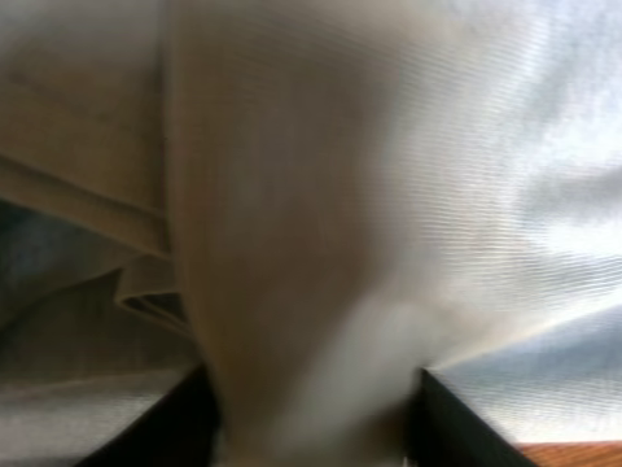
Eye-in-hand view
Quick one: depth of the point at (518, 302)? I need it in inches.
3.7 in.
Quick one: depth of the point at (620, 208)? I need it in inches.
3.6 in.
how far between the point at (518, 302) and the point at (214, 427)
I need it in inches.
2.8 in.
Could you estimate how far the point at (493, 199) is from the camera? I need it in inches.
3.3 in.
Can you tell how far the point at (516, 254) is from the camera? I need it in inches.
3.5 in.
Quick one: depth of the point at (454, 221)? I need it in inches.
3.3 in.
